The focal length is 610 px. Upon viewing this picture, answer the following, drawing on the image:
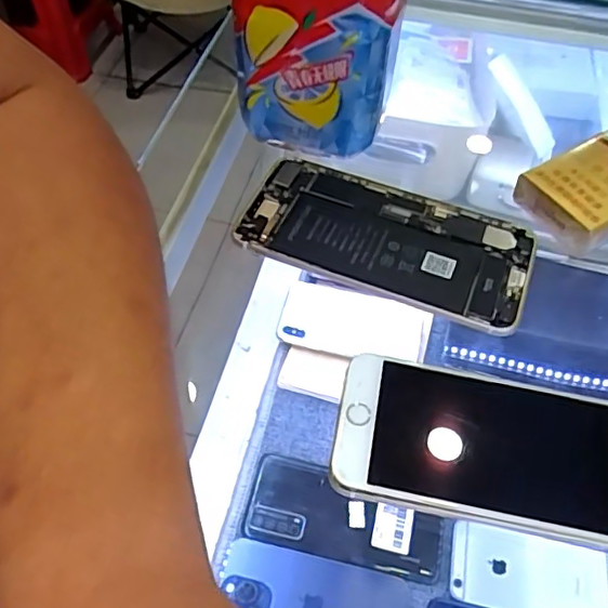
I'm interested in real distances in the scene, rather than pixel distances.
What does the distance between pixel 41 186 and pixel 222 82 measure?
168.3 centimetres

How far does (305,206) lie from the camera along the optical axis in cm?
34.6

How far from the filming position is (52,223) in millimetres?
239

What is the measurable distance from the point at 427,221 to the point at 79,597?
257 millimetres

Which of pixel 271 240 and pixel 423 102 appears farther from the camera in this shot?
pixel 423 102

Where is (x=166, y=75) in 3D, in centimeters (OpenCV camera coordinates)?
(-42.1, -69.9, 186.8)

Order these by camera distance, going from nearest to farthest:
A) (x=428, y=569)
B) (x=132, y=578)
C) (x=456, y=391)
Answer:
(x=132, y=578) < (x=456, y=391) < (x=428, y=569)

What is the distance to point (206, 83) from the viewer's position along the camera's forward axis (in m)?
1.840

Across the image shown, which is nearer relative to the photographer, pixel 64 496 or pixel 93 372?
pixel 64 496

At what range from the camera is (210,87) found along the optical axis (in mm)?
1846

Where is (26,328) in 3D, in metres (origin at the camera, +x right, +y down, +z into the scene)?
(-0.098, 0.009, 0.216)

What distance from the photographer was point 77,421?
190 millimetres

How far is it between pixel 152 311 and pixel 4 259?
2.34 inches

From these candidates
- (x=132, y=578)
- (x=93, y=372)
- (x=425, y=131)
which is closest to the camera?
(x=132, y=578)

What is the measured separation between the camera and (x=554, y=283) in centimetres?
68.9

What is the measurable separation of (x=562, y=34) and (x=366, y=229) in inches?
11.59

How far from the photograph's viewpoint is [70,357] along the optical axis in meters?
0.204

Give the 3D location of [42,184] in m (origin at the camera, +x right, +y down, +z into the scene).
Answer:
(-0.106, -0.049, 0.248)

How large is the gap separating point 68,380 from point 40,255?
5.7cm

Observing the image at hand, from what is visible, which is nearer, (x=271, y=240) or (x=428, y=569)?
(x=271, y=240)

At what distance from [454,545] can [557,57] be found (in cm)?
67.3

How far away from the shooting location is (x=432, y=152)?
69.2 centimetres

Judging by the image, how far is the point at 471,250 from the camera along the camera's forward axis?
1.097ft
